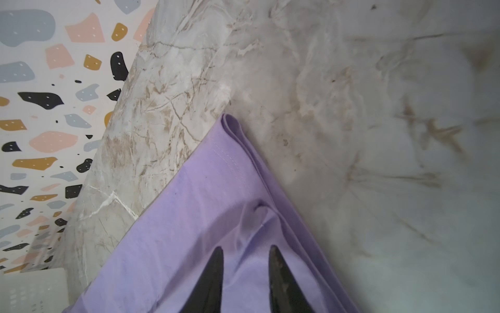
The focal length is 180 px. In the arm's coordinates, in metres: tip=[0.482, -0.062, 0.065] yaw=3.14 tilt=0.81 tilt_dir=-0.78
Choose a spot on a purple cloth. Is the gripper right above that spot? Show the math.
Purple cloth: pixel (223, 204)
Going straight down, the gripper lands at: (273, 234)
Gap right in the image ≈ -0.050 m
Gap up in the image ≈ 0.014 m
Image right, in the arm's axes = (cos(yaw), sin(yaw)) = (cos(3.14), sin(3.14)) = (-1.000, 0.002)
Image up, in the arm's axes = (-sin(yaw), cos(yaw)) = (-0.002, -1.000)
Move = gap right × image right + gap up × image up = -0.050 × (-1.000, 0.002) + 0.014 × (-0.002, -1.000) = (0.050, -0.014) m
Target = tip + move = (0.482, -0.062) + (0.050, -0.014) = (0.532, -0.076) m
Distance to move = √(0.050² + (-0.014)²) = 0.052 m
Lined up (within 0.02 m)? 0.052 ≥ 0.02, so no
